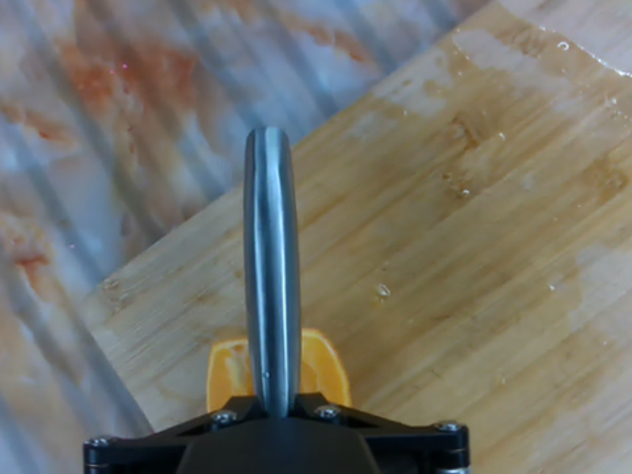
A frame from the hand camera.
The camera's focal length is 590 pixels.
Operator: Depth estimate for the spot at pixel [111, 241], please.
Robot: 325 millimeters
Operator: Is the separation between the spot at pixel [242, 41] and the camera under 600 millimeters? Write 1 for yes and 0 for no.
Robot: 1
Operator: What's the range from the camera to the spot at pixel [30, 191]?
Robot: 330 millimeters
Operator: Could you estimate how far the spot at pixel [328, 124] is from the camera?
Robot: 316 millimeters
